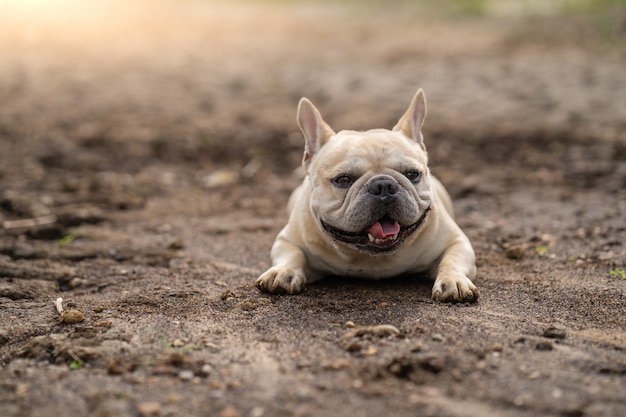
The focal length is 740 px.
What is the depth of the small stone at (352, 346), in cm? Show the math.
Edge pixels: (343, 346), (362, 346)
Physical span ~ 8.6 cm
Span in the image = 362 - 343 = 19 px
Distance from the camera = focal length * physical span / span in the image = 740 * 8.6 / 19 = 334.9 cm
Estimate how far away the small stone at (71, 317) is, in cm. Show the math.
Edge pixels: (60, 317), (84, 315)
Physical span ~ 12.3 cm
Span in the image = sqrt((84 - 60)**2 + (317 - 315)**2) = 24 px
Distance from the camera = focal length * physical span / span in the image = 740 * 12.3 / 24 = 379.2 cm
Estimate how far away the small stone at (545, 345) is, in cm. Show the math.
Edge pixels: (534, 346), (553, 346)
Physical span ~ 8.2 cm
Span in the image = 553 - 534 = 19 px
Distance from the camera = focal length * physical span / span in the image = 740 * 8.2 / 19 = 319.4 cm
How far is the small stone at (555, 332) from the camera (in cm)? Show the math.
Edge pixels: (542, 331), (566, 334)
Physical span ~ 11.1 cm
Span in the image = sqrt((566 - 542)**2 + (334 - 331)**2) = 24 px
Distance from the camera = focal length * physical span / span in the image = 740 * 11.1 / 24 = 342.2 cm
